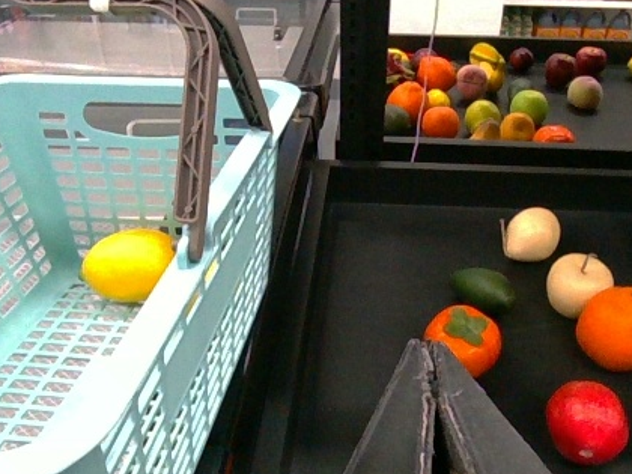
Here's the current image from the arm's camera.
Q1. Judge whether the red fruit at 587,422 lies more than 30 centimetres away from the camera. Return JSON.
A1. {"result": true}

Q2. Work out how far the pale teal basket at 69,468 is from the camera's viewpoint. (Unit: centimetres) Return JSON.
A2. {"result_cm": 18.9}

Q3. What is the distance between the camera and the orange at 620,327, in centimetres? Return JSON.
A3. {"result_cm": 64.4}

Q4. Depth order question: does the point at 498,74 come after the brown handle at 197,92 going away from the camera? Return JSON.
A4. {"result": true}

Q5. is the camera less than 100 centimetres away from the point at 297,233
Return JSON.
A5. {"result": true}

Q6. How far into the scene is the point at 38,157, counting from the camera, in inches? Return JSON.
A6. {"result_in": 21.6}

